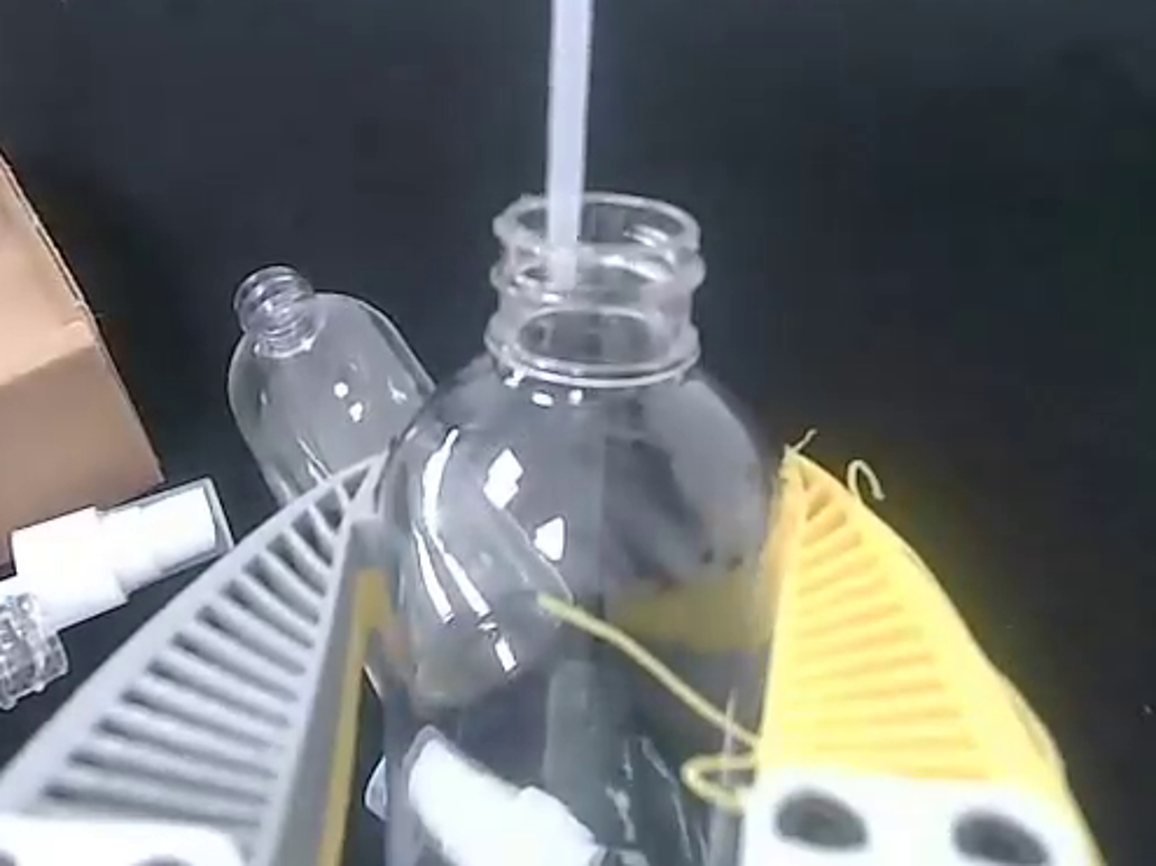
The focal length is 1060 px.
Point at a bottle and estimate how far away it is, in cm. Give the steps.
Position in the image: (580, 475)
Edges: (398, 550), (762, 550)
Apparent size = 762 - 398 = 364 px
Physical size ≈ 3.8 cm
Distance = focal length * physical size / apparent size = 1060 * 3.8 / 364 = 11.1 cm
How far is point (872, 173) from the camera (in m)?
0.344
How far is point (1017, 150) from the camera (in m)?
0.350
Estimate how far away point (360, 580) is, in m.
0.109
